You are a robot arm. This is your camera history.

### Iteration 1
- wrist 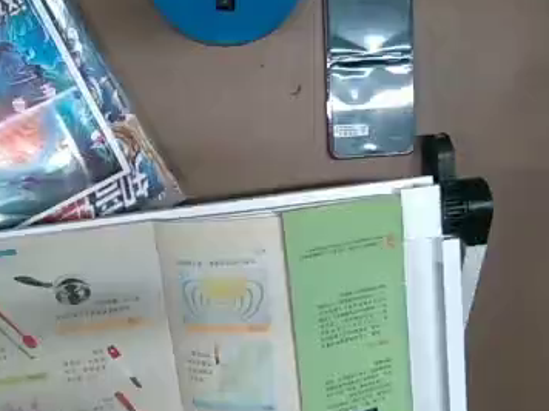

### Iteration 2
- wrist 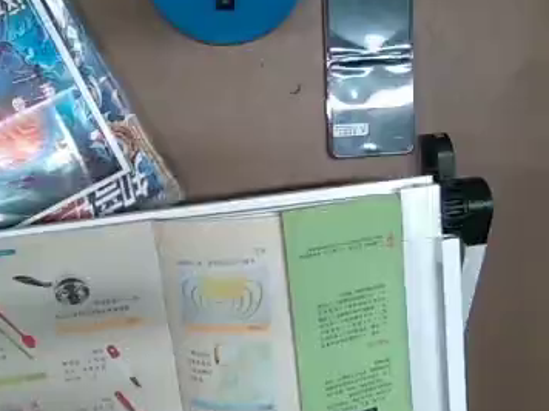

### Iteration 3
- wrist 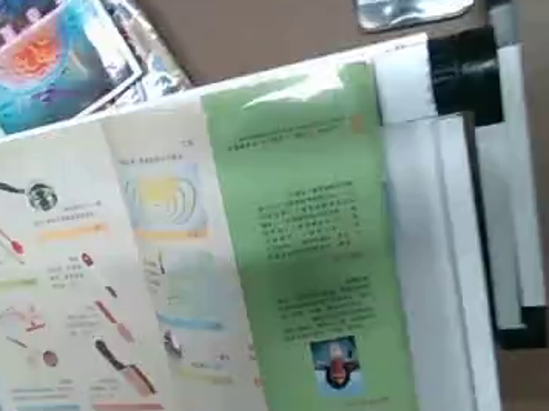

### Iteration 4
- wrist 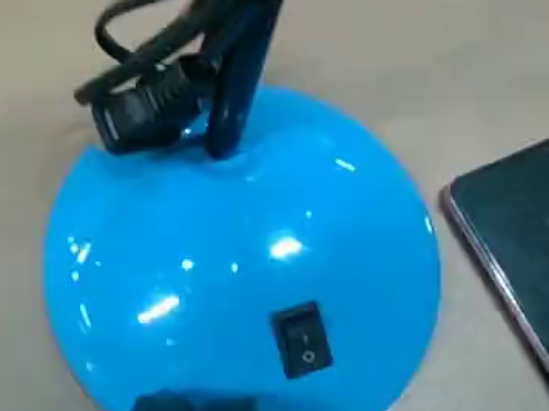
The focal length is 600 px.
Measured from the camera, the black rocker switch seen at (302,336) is 17.4 cm away.
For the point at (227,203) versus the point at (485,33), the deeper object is the point at (485,33).
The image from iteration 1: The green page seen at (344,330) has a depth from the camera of 40.4 cm.
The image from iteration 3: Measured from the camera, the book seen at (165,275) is 35.9 cm away.
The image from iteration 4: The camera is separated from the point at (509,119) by 26.0 cm.
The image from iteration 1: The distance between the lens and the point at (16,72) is 48.6 cm.
